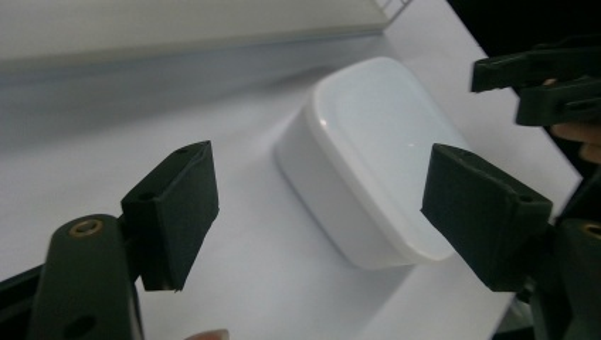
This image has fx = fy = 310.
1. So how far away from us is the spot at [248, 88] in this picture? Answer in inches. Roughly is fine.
Depth: 9 inches.
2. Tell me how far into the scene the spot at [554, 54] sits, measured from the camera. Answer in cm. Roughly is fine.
That's 22 centimetres.
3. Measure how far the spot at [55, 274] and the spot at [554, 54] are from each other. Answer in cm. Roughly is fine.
Around 30 centimetres.
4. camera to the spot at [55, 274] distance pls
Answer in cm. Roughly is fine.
I'd say 6 centimetres.
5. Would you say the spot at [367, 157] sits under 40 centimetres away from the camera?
yes
